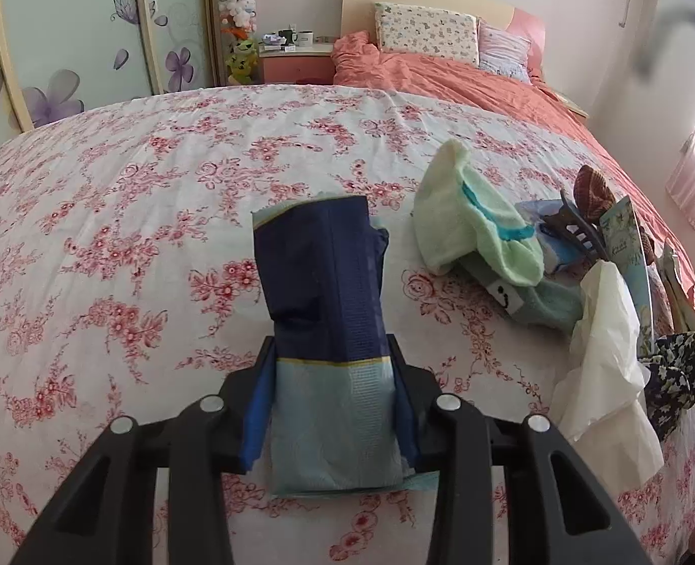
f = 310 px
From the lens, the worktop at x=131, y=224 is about 0.17 meters away.
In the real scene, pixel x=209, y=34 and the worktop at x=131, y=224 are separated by 2.17 meters, point to point.
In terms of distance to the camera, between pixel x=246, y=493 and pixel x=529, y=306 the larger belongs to pixel x=529, y=306.
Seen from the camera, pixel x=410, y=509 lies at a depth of 0.09 meters.
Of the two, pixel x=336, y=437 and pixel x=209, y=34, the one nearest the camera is pixel x=336, y=437.
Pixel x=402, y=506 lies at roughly 0.10 meters from the camera.
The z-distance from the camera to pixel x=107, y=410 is 0.10 meters.
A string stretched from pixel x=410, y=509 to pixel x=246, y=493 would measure 0.06 meters.
